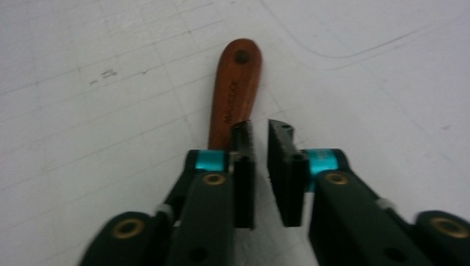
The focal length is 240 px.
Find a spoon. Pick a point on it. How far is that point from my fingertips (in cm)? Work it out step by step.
Where the fingertips would meet: pixel (253, 151), depth ≈ 11.2 cm
Spoon: pixel (233, 88), depth ≈ 11.7 cm
Ahead = object depth - fingertip depth = 11.7 - 11.2 = 0.5 cm
Right of the fingertips ≈ -1.0 cm
Down from the fingertips ≈ -3.0 cm
Straight-line distance = √(ahead² + right² + down²) = √(0.5² + (-1.0)² + (-3.0)²) = 3.2 cm
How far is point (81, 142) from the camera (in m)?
0.12
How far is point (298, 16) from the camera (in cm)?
15.6
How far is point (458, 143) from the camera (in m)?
0.11
